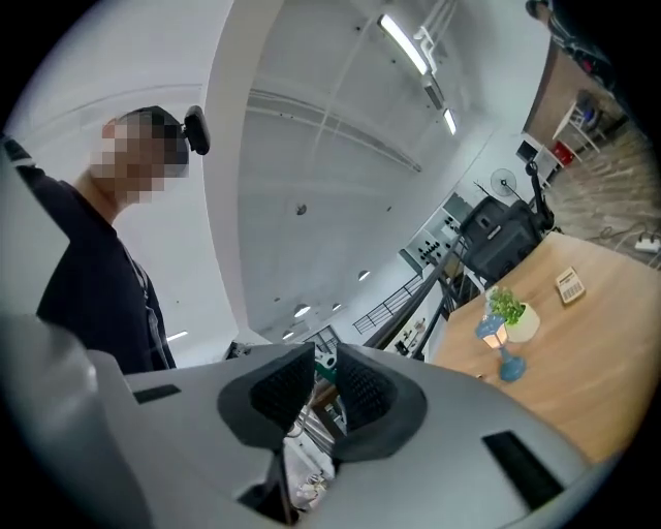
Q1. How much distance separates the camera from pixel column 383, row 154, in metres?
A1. 2.998 m

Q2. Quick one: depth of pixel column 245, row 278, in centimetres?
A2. 355.9 cm

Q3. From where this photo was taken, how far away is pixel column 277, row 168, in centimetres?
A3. 220.5 cm

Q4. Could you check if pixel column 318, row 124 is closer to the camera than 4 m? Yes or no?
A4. yes

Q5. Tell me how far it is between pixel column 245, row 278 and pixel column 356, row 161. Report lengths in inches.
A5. 144.9 in

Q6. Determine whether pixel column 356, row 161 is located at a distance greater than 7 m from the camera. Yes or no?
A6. no

